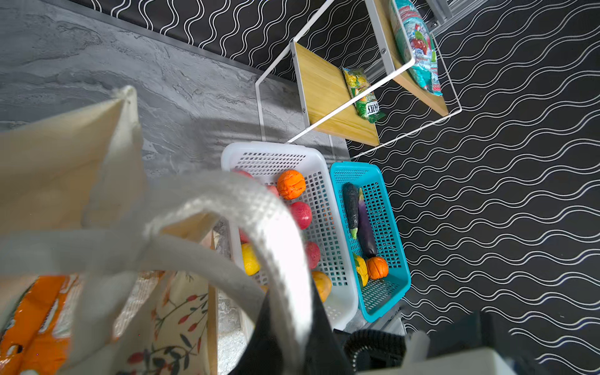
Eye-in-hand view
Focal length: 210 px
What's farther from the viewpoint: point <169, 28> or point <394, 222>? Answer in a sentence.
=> It's point <394, 222>.
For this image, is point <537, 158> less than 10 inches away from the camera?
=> No
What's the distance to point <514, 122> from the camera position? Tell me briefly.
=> Somewhere near 19.8 inches.
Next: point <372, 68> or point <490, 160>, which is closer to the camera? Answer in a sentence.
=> I'd say point <490, 160>.
